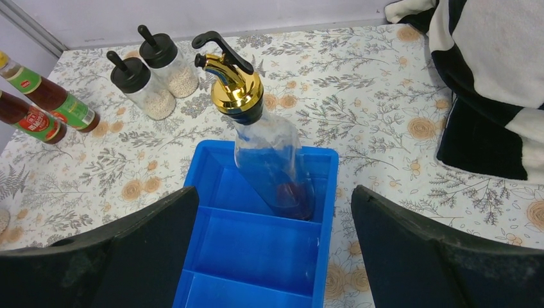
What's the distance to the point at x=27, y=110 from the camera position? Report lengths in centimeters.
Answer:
52 centimeters
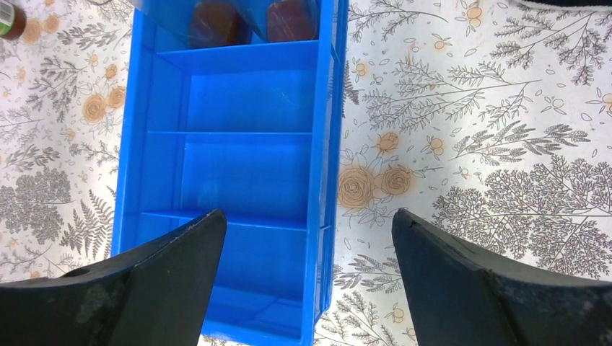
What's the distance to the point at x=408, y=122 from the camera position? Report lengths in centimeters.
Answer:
31 centimeters
